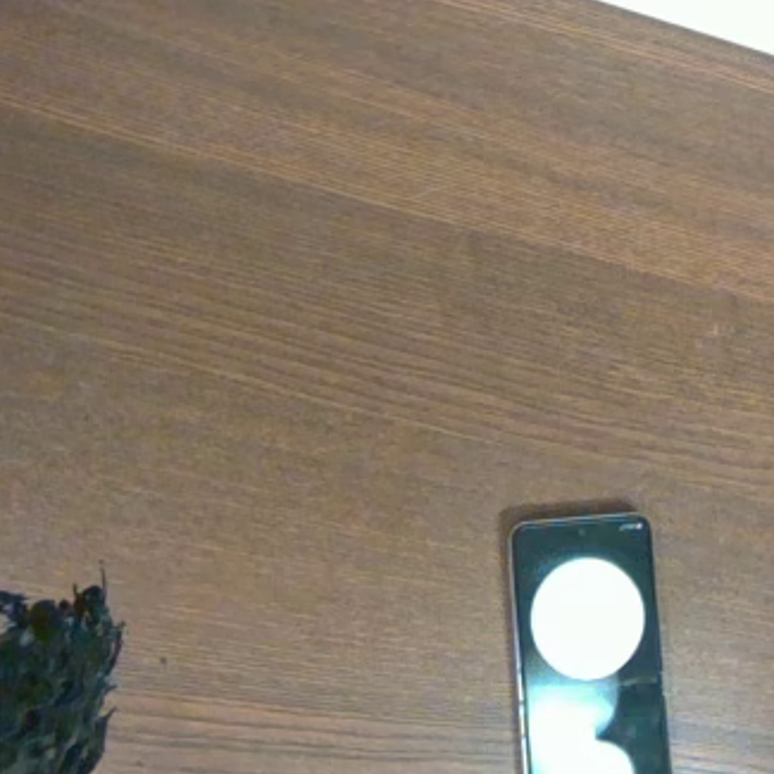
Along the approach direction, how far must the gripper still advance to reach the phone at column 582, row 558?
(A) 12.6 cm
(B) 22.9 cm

B

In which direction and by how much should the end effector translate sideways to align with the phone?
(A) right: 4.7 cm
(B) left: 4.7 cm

A

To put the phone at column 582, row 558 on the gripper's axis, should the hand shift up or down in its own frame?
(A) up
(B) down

B

